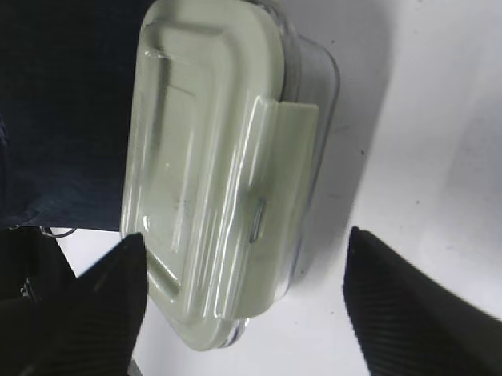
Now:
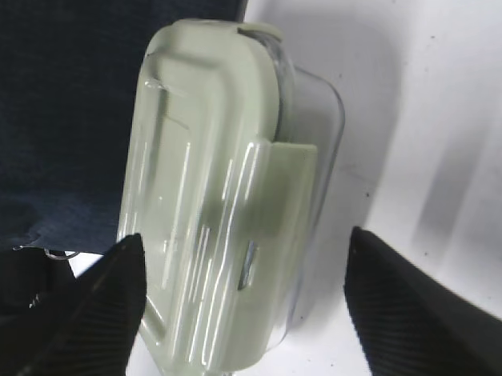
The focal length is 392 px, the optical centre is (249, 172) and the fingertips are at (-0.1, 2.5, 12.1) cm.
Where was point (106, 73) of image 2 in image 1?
[103, 46]
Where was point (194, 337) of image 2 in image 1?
[209, 289]
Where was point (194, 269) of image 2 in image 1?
[207, 227]
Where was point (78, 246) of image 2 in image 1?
[77, 222]
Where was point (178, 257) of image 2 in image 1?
[190, 218]
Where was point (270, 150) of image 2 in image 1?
[277, 109]
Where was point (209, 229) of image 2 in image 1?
[219, 189]
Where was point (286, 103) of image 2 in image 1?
[290, 65]
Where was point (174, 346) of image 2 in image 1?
[189, 300]
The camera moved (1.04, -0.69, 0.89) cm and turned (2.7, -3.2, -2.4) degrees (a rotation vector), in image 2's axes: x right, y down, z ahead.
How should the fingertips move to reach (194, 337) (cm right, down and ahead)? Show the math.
Match in image 1: (209, 289)
Lens distortion: small
With the camera's turn undone = (209, 289) rotated by (-2.7, 3.2, 2.4) degrees = (225, 307)
Disparity in x = 225 - 194 = 31 px
Pixels from centre = 225 - 249 = -24 px
Depth = (focal length × move right - pixels from centre × move ahead) / disparity = (392 × 1.04 - (-24) × 0.89) / 31 = (407.68 - (-21.36)) / 31 = 429.04 / 31 = 13.8 cm
Right of the camera = (x - centre x) × depth / focal length = (194 - 249) × 13.8 / 392 = -1.9 cm
Down from the camera = (y - centre y) × depth / focal length = (337 - 172) × 13.8 / 392 = 5.8 cm
Offset = (right, down, depth) - fingertips = (-1.9, 5.8, 13.8) - (-0.1, 2.5, 12.1) = (-1.8, 3.3, 1.7) cm
Between the fingers? no
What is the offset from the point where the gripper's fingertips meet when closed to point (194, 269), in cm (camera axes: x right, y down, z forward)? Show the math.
Match in image 1: (207, 227)
Lens distortion: small
With the camera's turn undone = (207, 227) rotated by (-2.7, 3.2, 2.4) degrees = (226, 244)
Disparity in x = 226 - 194 = 32 px
Pixels from centre = 226 - 249 = -23 px
Depth = (focal length × move right - pixels from centre × move ahead) / disparity = (392 × 1.04 - (-23) × 0.89) / 32 = (407.68 - (-20.47)) / 32 = 428.15 / 32 = 13.4 cm
Right of the camera = (x - centre x) × depth / focal length = (194 - 249) × 13.4 / 392 = -1.9 cm
Down from the camera = (y - centre y) × depth / focal length = (269 - 172) × 13.4 / 392 = 3.3 cm
Offset = (right, down, depth) - fingertips = (-1.9, 3.3, 13.4) - (-0.1, 2.5, 12.1) = (-1.8, 0.8, 1.3) cm
Between the fingers? maybe
